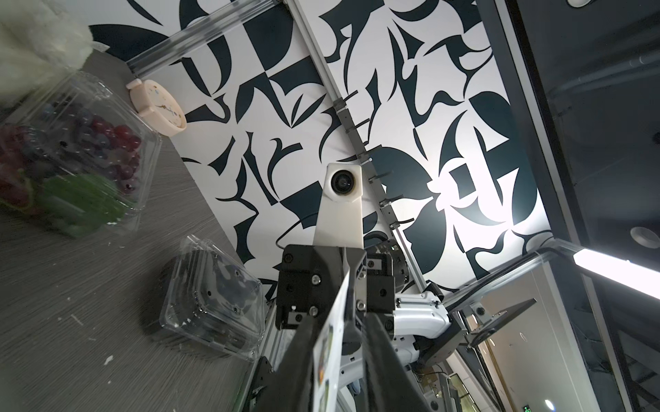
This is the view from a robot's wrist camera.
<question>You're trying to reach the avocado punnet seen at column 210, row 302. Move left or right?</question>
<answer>Left.</answer>
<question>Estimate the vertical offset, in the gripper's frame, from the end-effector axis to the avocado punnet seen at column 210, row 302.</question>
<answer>20.5 cm down.</answer>
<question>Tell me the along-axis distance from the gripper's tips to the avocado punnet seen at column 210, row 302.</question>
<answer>18.5 cm.</answer>
